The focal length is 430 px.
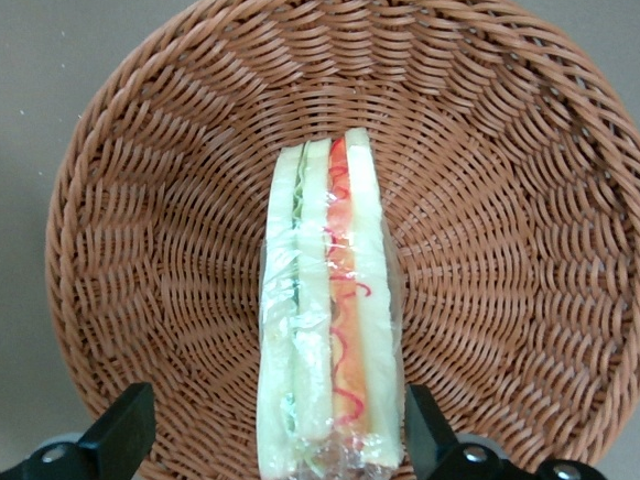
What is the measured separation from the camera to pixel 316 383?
0.145 meters

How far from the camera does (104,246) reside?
0.227 m

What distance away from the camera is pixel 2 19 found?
0.245 metres

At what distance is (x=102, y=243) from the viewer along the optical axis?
226 millimetres

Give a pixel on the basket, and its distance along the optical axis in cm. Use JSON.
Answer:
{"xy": [136, 204], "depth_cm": 23.5}

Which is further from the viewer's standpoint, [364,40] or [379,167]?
[379,167]

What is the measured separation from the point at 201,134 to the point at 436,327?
0.171 metres

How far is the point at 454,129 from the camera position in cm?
22.8

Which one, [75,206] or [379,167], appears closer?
[75,206]

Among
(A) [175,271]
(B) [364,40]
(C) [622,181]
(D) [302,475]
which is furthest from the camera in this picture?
(A) [175,271]

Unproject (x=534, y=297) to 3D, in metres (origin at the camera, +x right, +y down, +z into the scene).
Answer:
(0.121, 0.033, 0.241)

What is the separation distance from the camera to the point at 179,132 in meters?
0.226

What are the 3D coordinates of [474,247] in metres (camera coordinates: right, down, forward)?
(0.084, 0.004, 0.234)

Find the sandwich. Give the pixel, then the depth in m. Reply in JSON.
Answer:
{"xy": [332, 325], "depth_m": 0.153}

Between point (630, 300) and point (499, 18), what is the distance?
0.450ft

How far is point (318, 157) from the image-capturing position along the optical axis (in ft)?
0.630

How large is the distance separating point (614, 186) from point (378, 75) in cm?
12.2

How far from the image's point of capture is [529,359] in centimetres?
23.9

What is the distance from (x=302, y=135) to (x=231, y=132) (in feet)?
0.129
